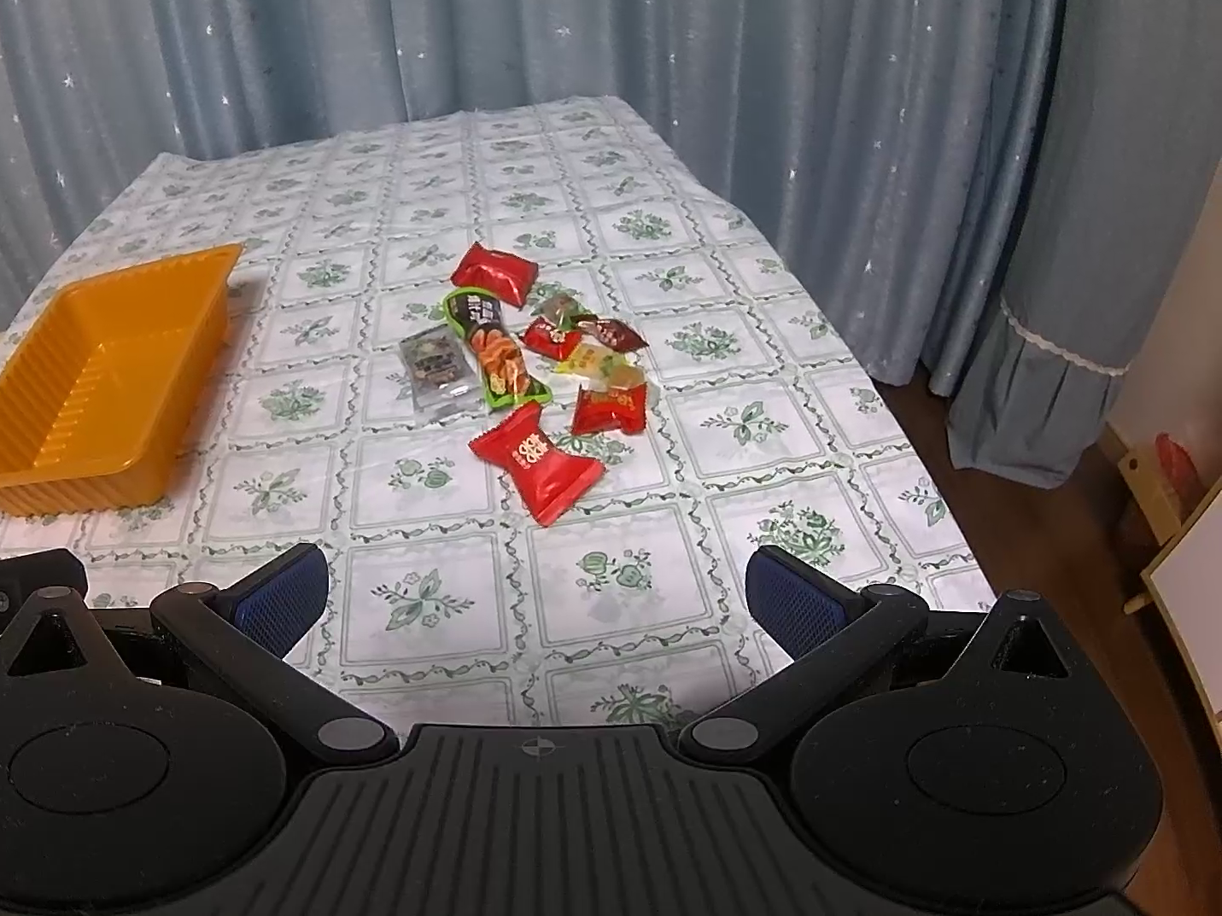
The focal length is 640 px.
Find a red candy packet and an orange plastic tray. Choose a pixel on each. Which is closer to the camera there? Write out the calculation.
Red candy packet: at (494, 270), depth ≈ 51.4 cm
Orange plastic tray: at (80, 424), depth ≈ 44.7 cm
Comparison: 44.7 < 51.4
Closer: orange plastic tray
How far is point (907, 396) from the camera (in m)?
1.46
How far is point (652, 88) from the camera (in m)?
1.00
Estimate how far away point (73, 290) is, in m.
0.50
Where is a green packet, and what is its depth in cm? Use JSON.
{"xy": [470, 309], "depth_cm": 46.6}
